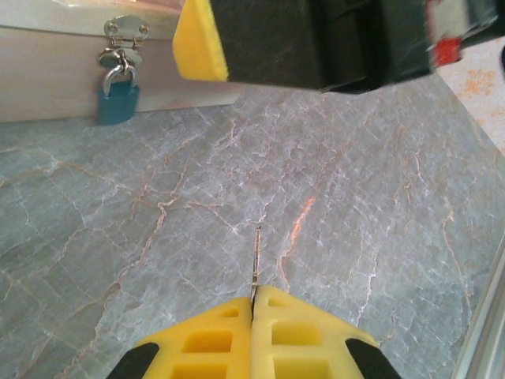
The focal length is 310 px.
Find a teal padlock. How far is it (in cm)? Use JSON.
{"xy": [118, 98], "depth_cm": 18.6}
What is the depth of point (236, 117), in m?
0.274
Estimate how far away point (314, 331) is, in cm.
6.8
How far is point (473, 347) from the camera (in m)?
0.296
